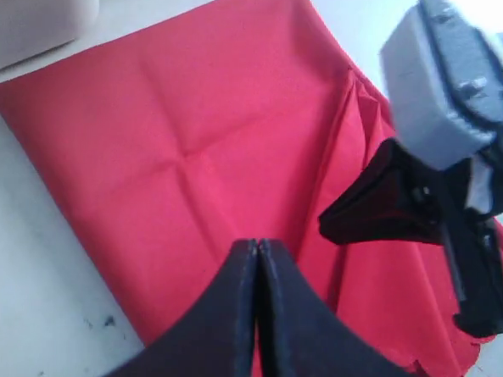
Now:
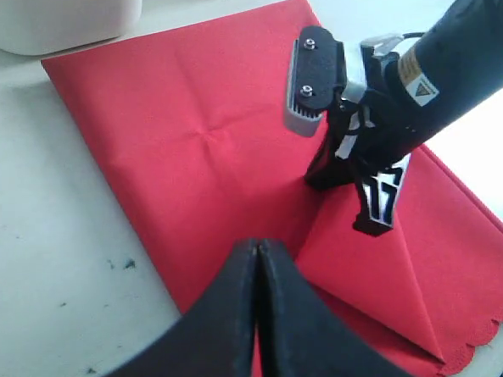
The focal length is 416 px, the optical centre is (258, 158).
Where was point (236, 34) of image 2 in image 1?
[209, 28]
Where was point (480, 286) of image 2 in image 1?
hidden
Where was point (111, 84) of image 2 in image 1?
[69, 109]
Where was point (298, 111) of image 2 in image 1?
moved
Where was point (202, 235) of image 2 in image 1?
[182, 284]
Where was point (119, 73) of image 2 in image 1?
[76, 94]
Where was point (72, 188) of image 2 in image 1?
[35, 242]
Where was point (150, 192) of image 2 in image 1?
[122, 240]
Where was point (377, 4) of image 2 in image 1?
out of view
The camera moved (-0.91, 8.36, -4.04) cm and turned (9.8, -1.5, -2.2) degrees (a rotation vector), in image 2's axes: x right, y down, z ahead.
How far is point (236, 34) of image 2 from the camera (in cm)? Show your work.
In image 1: (209, 28)
Lens distortion: small
Corrected for the turn = (209, 28) rotated by (-9.8, 1.5, 2.2) degrees = (225, 102)
Disparity in y = 102 - 34 = 68 px
Pixels from centre = 102 - 158 = -56 px
Depth = (focal length * move down - pixels from centre * move ahead) / disparity = (416 * 8.36 - (-56) * (-4.04)) / 68 = (3477.76 - 226.24) / 68 = 3251.52 / 68 = 47.8 cm
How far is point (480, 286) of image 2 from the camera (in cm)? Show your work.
In image 1: hidden, so can't triangulate
Depth by eye: about 37.4 cm
